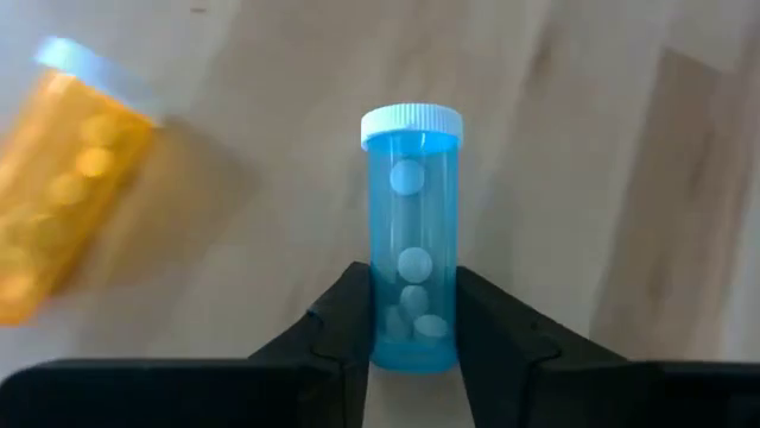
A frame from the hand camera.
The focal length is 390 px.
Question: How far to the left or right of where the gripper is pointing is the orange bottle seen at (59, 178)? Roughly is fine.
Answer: 9cm to the left.

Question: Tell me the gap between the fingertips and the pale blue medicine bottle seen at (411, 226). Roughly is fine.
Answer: Around 3cm.

